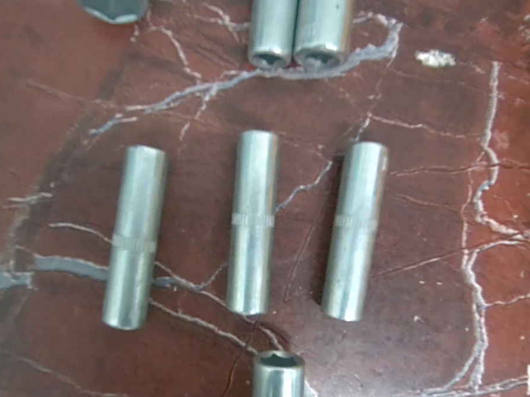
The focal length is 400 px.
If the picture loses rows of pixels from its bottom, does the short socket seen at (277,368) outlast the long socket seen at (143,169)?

No.

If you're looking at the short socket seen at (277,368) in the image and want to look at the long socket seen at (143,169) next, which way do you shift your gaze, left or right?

Left.

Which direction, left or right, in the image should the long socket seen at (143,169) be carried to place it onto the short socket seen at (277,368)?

Right.

